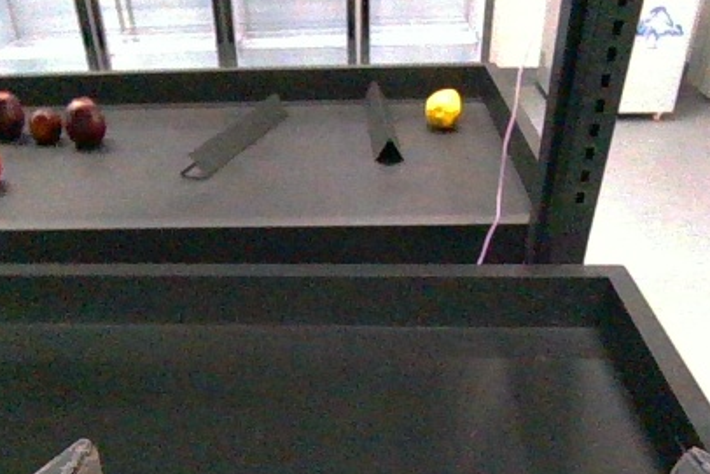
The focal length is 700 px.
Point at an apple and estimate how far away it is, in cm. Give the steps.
Location: (4, 109)
Opposite edges: (4, 91), (4, 140)
Apparent size = 140 - 91 = 49 px
Physical size ≈ 8.9 cm
Depth = focal length · physical size / apparent size = 700 · 8.9 / 49 = 127.1 cm
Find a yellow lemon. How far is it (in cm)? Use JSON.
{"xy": [443, 105], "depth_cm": 129.3}
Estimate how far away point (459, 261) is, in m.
0.865
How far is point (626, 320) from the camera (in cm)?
71.4
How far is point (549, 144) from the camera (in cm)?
73.2
